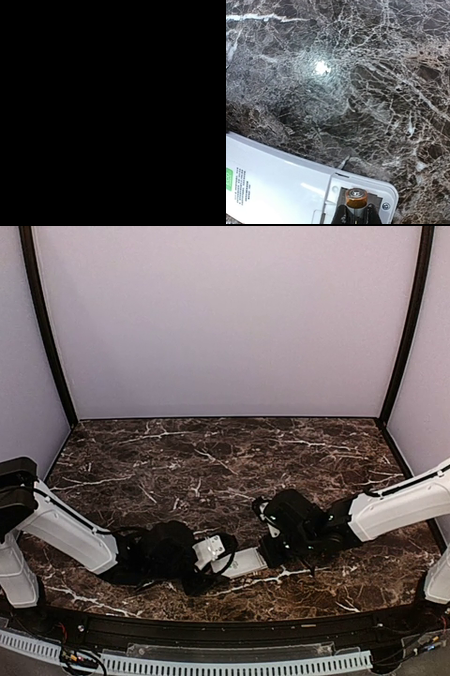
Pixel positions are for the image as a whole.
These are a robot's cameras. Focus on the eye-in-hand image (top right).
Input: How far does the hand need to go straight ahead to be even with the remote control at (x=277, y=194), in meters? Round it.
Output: approx. 0.01 m
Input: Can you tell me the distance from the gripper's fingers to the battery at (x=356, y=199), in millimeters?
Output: approx. 12 mm
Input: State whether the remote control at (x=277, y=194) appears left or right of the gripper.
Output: left
